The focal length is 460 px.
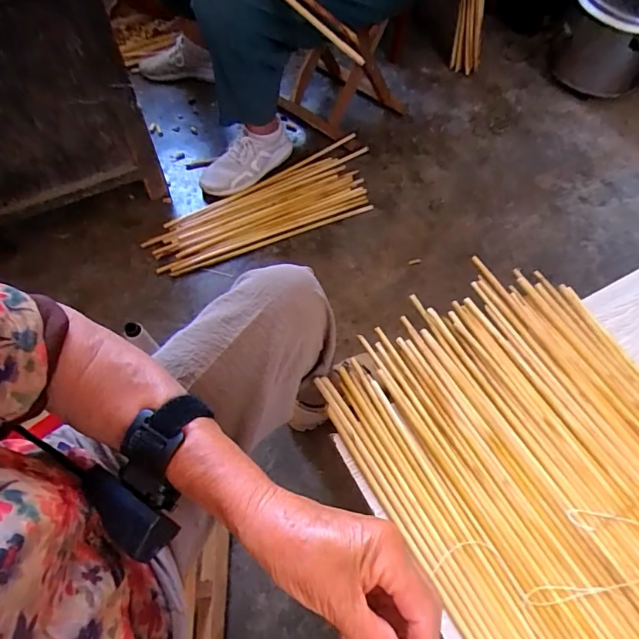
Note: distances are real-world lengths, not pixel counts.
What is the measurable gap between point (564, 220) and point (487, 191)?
7.45 inches

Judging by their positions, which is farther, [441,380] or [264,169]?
[264,169]

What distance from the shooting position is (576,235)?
1035mm

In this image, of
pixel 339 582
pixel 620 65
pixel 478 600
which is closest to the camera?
pixel 339 582

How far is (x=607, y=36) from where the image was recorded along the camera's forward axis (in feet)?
3.64

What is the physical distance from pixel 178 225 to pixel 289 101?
0.52 m

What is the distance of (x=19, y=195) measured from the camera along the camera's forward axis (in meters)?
0.87

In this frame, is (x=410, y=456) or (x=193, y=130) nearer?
(x=410, y=456)

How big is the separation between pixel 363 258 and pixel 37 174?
0.66 metres

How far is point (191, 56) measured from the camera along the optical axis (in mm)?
1233

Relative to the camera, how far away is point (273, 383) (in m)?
0.47

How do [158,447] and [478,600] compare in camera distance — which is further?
[478,600]

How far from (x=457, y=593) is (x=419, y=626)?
23.8cm

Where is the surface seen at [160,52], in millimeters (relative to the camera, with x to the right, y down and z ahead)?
(-455, -766, 1309)

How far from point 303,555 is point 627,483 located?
1.368ft

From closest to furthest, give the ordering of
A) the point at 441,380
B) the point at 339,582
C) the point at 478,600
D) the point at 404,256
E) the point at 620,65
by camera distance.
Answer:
the point at 339,582
the point at 478,600
the point at 441,380
the point at 404,256
the point at 620,65

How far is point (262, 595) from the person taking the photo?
67.2cm

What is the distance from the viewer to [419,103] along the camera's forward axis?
126.1 centimetres

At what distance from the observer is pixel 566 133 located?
1147mm

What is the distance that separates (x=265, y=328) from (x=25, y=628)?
0.27m

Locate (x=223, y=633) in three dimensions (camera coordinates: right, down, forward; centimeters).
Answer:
(-13.8, 45.0, 65.5)

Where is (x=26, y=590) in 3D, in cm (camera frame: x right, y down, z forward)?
(-14.7, 13.6, 22.9)

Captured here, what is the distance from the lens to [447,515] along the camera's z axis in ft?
1.55
